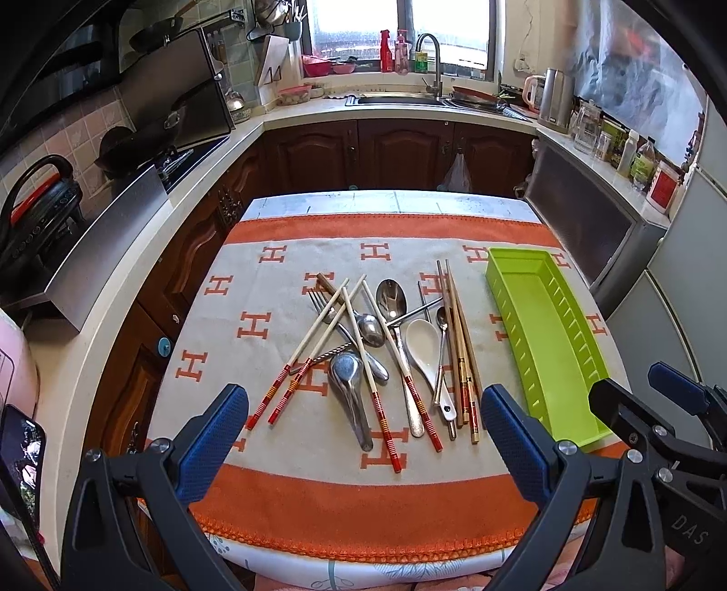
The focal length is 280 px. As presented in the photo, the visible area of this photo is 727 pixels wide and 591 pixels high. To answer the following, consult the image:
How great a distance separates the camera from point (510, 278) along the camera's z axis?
1.312 ft

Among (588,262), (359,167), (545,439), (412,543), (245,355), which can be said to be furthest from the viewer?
(359,167)

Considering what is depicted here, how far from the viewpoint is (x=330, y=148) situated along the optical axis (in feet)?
3.061

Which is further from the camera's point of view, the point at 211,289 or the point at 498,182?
the point at 498,182

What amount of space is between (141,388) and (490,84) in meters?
1.894

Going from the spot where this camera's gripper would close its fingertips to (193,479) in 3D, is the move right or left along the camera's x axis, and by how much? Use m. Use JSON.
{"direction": "left", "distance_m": 0.051}

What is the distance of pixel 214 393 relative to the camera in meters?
0.304

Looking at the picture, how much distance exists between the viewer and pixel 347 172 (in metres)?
1.014

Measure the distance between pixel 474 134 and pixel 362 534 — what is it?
1189 mm

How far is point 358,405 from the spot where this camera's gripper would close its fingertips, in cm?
16.4

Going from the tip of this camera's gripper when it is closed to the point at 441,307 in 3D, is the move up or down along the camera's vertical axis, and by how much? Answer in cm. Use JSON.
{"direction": "up", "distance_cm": 3.6}

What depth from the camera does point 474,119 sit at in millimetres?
814

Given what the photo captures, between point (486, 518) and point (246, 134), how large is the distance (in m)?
1.053

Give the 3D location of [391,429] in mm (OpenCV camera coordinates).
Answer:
(32, 128, 275)

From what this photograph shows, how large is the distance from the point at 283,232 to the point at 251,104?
878mm

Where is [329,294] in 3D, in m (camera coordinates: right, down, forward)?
(-0.046, -0.020, 0.398)

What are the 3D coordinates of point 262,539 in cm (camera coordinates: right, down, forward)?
(-10.1, 23.4, 19.8)

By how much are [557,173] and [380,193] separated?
73.9cm

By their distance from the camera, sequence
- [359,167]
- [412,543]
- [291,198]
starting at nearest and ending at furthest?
[412,543] → [291,198] → [359,167]

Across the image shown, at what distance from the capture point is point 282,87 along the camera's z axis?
1010 mm

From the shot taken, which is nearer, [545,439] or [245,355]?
[545,439]

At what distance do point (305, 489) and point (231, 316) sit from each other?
10.25 inches

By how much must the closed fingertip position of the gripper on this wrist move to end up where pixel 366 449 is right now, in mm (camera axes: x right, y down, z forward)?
(5, 111, 132)

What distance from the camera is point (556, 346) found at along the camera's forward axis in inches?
12.55

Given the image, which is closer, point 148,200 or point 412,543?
point 412,543

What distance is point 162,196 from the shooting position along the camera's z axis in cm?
44.6

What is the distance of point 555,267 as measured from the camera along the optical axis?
356 mm
